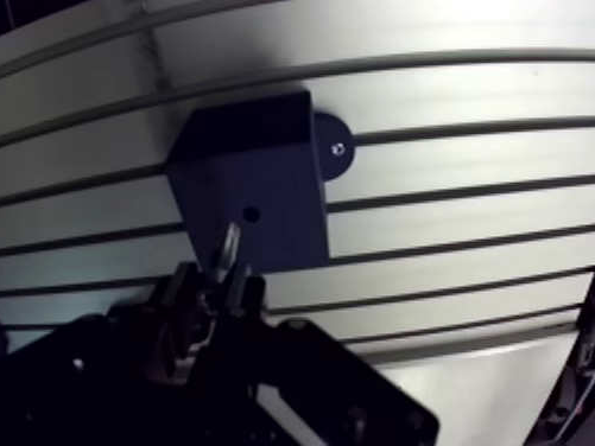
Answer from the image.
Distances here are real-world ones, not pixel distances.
Straight-line distance, the spot at [13, 246] to the spot at [247, 59]: 26.3 cm.
The spot at [425, 413] sits 9.3 cm from the camera.
The estimated depth of the spot at [307, 276] from the camera is 35.9 cm.
From the camera's viewpoint, the closer of the spot at [461, 237] and the spot at [247, 59] is the spot at [247, 59].
The range from the camera to the spot at [586, 23] is 22.9 cm.
In camera coordinates, the spot at [13, 246] has a depth of 34.3 cm.
Taking depth into account, the spot at [476, 206] and the spot at [307, 276] are 14.2 cm apart.
Measured from the camera, the spot at [476, 206] is 31.7 cm away.
